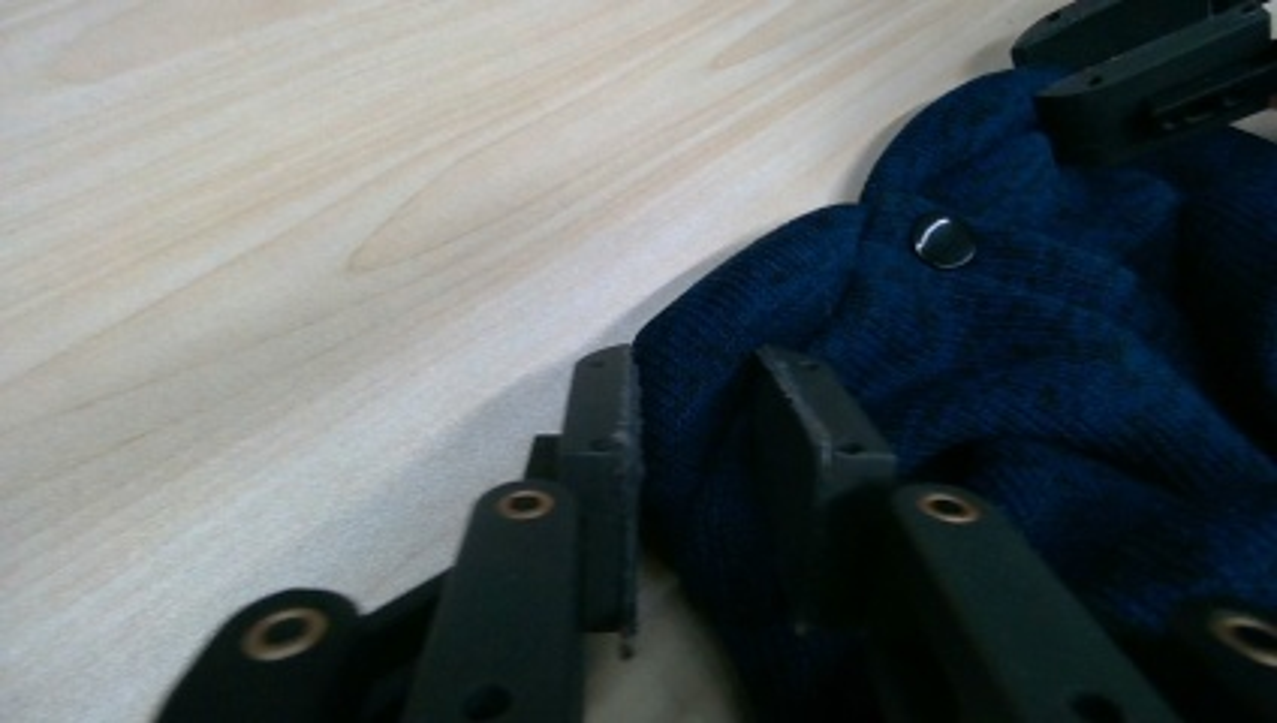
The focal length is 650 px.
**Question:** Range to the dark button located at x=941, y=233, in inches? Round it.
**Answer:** 5 inches

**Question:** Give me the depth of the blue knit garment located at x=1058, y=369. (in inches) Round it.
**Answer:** 4 inches

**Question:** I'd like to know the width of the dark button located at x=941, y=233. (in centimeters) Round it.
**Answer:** 1 centimeter

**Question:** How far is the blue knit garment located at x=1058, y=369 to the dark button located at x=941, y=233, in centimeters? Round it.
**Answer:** 3 centimeters

